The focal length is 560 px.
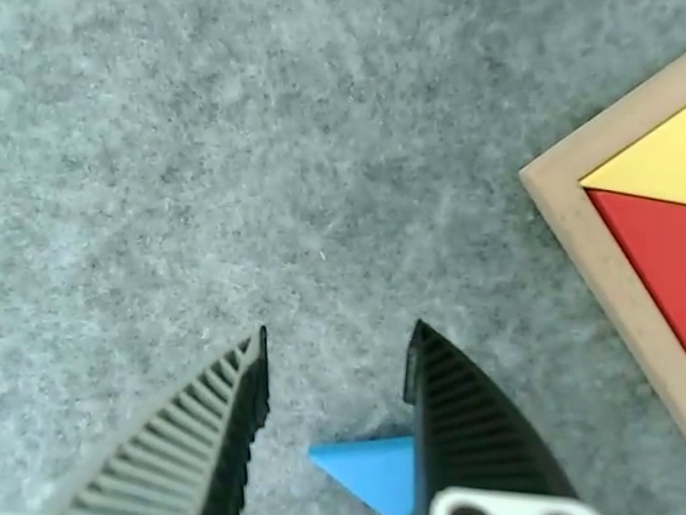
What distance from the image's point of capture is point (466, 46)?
0.15 meters

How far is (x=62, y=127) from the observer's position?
151 millimetres

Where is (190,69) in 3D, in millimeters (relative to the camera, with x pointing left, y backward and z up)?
(41, -152, 51)

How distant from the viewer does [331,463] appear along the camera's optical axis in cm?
15.9

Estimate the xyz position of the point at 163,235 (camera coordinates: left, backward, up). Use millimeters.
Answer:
(51, -157, 6)

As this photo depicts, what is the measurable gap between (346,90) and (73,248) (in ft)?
0.29

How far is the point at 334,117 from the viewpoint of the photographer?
0.15 metres

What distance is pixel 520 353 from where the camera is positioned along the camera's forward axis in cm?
16.7

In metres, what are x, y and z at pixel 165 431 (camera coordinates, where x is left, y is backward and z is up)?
(0.030, -0.093, -0.029)

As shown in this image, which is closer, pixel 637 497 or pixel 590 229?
pixel 590 229

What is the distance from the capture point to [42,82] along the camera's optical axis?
150 millimetres

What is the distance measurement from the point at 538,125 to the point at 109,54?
0.390ft

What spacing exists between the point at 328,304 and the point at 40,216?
0.08m

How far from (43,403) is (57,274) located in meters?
0.04

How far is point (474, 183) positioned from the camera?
0.16 m

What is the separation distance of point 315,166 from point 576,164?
70 millimetres

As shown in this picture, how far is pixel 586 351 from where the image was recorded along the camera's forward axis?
0.550ft

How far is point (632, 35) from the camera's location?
6.19 inches
